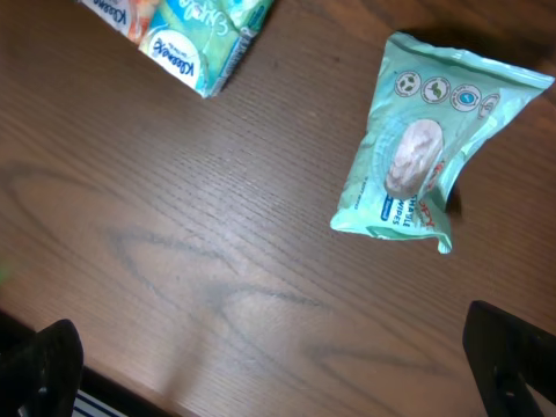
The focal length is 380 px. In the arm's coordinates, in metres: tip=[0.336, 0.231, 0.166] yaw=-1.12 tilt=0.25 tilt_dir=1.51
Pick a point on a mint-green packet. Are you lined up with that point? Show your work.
Mint-green packet: pixel (452, 94)
Where the gripper would land: (319, 182)
Gap right in the picture ≈ 0.069 m
Gap up in the picture ≈ 0.059 m
Picture right, in the arm's axes = (cos(yaw), sin(yaw)) = (cos(-1.12), sin(-1.12)) = (0.436, -0.900)
Picture up, in the arm's axes = (-sin(yaw), cos(yaw)) = (0.900, 0.436)
Move = gap right × picture right + gap up × picture up = 0.069 × (0.436, -0.900) + 0.059 × (0.900, 0.436) = (0.083, -0.036) m
Target = tip + move = (0.336, 0.231) + (0.083, -0.036) = (0.419, 0.195) m
Distance to move = √(0.083² + (-0.036)²) = 0.090 m
Lined up (within 0.02 m)? 0.090 ≥ 0.02, so no
